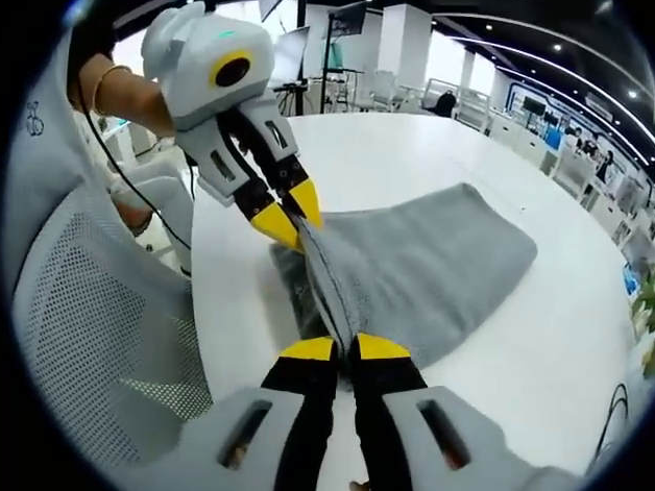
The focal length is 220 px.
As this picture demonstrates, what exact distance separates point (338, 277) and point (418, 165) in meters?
0.38

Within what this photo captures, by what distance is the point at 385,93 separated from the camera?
267.6 centimetres

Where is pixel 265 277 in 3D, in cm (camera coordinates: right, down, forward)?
(-6.4, 3.3, 21.9)

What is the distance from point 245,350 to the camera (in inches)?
6.51

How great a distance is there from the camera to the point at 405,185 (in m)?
0.35

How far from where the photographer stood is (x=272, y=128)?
15.3cm

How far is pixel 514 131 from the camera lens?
1.58 meters

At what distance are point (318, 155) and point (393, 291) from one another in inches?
12.96

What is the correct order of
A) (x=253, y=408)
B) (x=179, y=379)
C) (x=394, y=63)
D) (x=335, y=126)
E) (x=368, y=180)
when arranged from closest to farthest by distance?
(x=253, y=408) → (x=179, y=379) → (x=368, y=180) → (x=335, y=126) → (x=394, y=63)

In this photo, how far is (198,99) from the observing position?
0.320 feet

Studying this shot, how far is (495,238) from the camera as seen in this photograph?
9.87 inches

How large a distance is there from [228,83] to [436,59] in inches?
232.30

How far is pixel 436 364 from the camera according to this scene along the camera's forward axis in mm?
155

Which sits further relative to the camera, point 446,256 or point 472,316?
point 446,256

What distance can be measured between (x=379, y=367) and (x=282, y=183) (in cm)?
13.9

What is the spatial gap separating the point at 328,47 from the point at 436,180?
183.0 centimetres

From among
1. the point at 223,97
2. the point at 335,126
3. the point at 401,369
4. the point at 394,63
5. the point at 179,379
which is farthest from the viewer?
the point at 394,63

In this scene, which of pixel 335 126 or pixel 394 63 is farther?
pixel 394 63

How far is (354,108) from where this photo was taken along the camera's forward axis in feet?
9.13

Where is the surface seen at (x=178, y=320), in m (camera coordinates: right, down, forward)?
(-0.150, 0.077, 0.176)

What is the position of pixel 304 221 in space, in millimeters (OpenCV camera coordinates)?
(-17, -18, 163)

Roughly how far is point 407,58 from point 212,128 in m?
4.68

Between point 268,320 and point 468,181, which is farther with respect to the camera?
point 468,181
